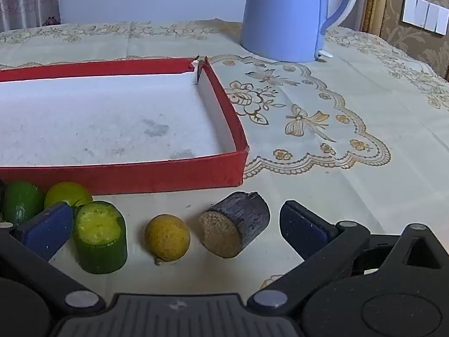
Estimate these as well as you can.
yellow fruit (x, y) = column 167, row 236
depth to the red tray near column 72, row 175 = 8.6 inches
